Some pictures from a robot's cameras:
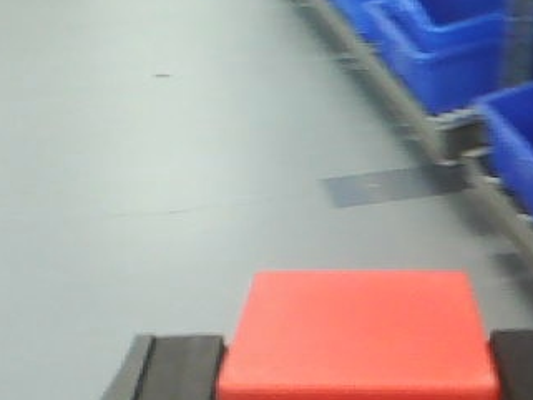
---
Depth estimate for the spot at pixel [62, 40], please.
9.1 ft from the camera.
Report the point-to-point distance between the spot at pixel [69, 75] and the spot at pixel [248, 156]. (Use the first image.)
Somewhere around 2.4 ft.
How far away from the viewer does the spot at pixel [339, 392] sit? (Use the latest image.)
Looks like 0.3 ft.
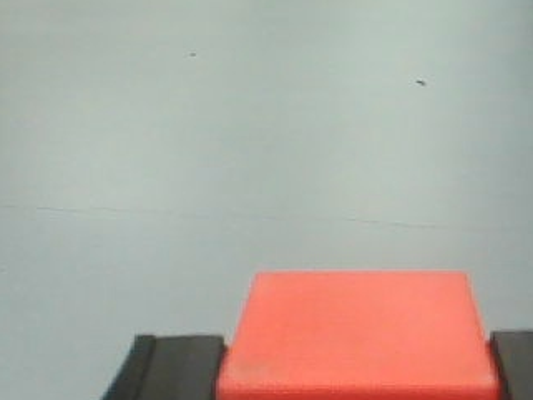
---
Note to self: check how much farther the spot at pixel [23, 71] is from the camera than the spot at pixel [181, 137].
About 1.1 ft further away.
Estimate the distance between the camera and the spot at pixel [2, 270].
Approximately 5.7 ft.
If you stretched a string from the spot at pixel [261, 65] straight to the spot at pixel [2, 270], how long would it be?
~3.5 ft
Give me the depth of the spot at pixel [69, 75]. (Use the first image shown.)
8.3 ft or so.
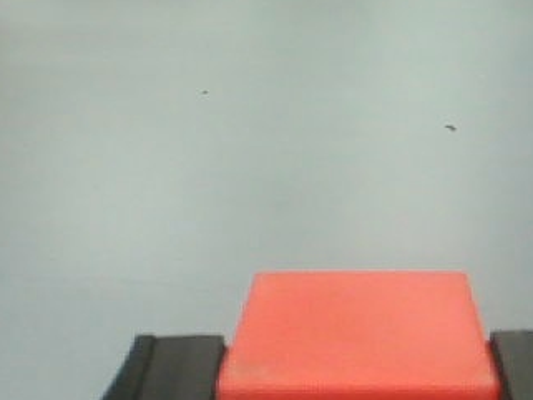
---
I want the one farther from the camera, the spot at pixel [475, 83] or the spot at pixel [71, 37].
I think the spot at pixel [71, 37].
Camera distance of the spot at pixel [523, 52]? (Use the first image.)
The depth is 5.3 ft.
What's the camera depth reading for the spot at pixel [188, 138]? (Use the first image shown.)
About 7.2 ft from the camera.
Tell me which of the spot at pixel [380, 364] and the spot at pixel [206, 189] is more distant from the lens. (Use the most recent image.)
The spot at pixel [206, 189], by depth.
